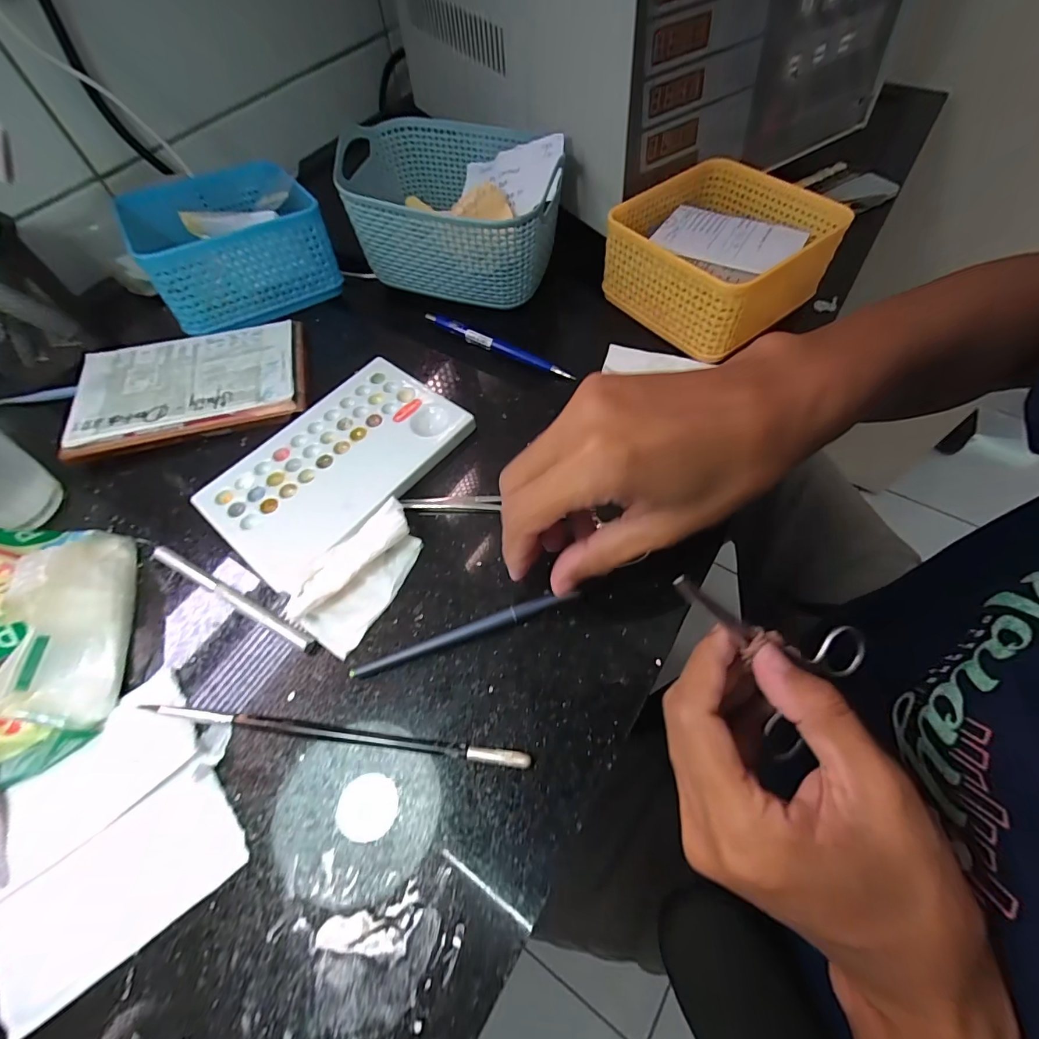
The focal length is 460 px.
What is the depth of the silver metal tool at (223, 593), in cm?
25.0
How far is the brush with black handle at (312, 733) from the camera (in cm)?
21.6
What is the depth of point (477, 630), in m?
0.232
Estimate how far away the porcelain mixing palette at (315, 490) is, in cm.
28.8
